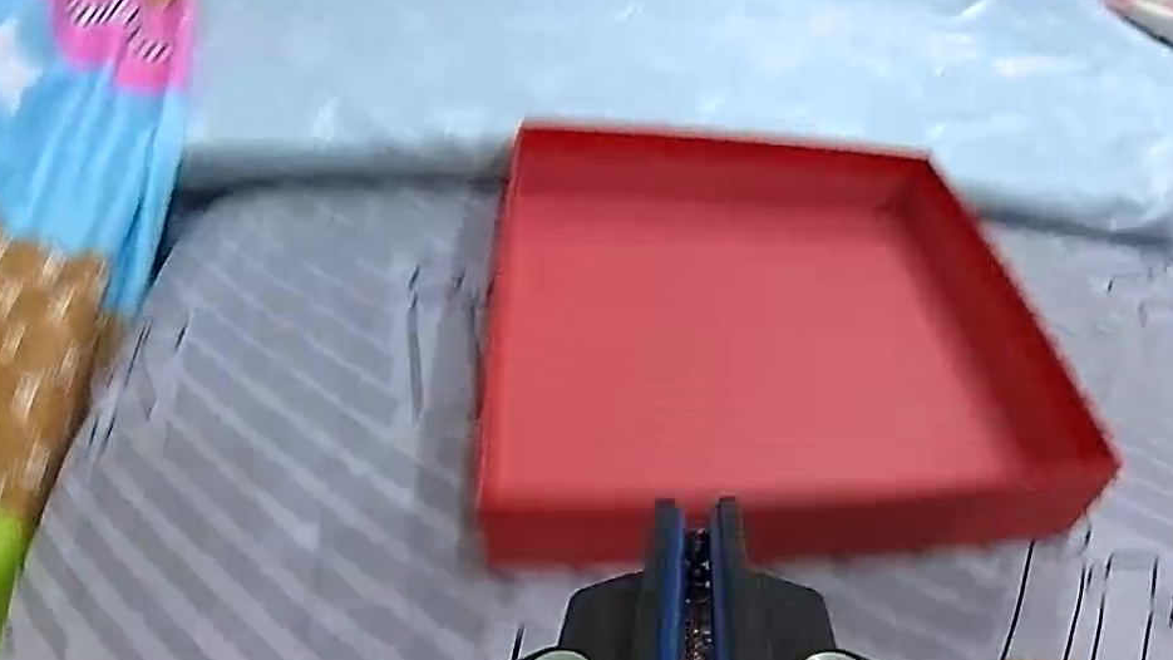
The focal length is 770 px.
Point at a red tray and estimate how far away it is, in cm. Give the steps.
Pixel: (782, 328)
Edges: (487, 345), (1051, 345)
Size in the image = 1051 − 487 = 564 px
Physical size ≈ 25.7 cm
Depth = focal length × physical size / size in the image = 770 × 25.7 / 564 = 35.1 cm
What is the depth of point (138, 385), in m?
0.281
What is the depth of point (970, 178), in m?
0.469
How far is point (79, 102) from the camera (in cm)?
33.8
